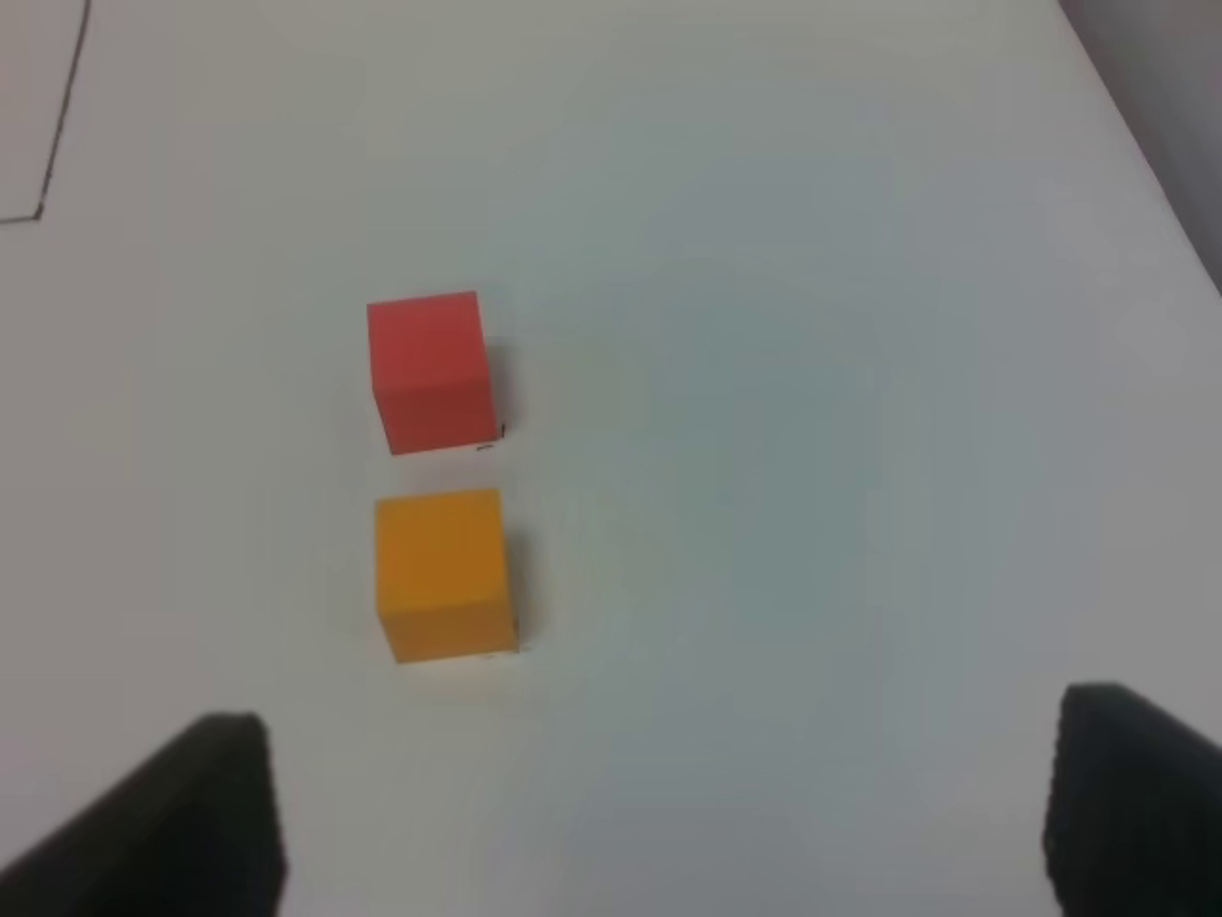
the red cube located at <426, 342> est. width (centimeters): 3.9
